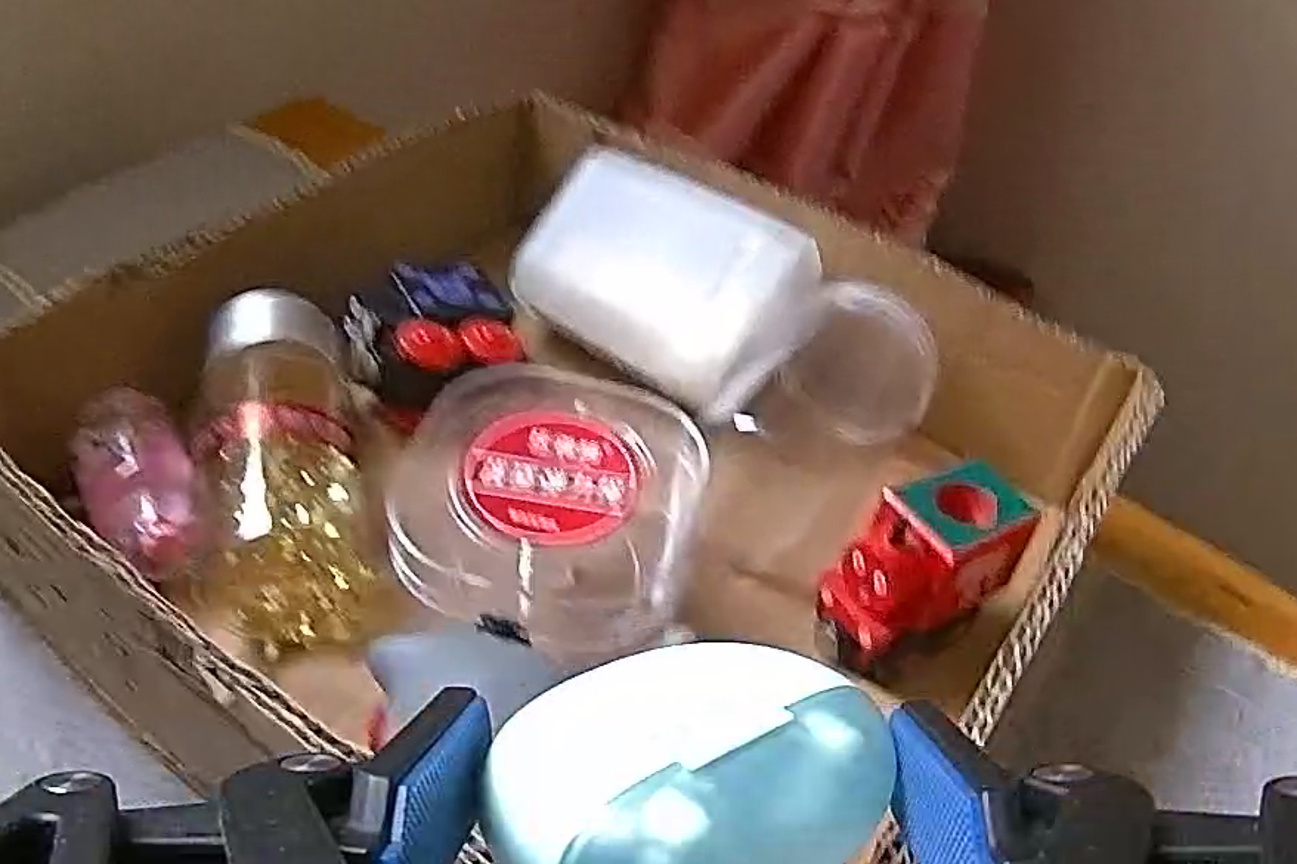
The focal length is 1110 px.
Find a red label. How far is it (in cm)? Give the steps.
Position in the image: (544, 480)
Edge pixels: (460, 480), (641, 480)
Size in the image = 641 − 460 = 181 px
Actual size ≈ 4.5 cm
Depth = focal length × actual size ÷ size in the image = 1110 × 4.5 ÷ 181 = 27.6 cm
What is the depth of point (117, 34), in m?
0.465
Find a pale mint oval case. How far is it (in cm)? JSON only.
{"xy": [683, 787], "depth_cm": 11.5}
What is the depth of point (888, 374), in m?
0.345
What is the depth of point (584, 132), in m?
0.390
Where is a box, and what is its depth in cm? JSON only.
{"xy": [1036, 400], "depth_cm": 34.9}
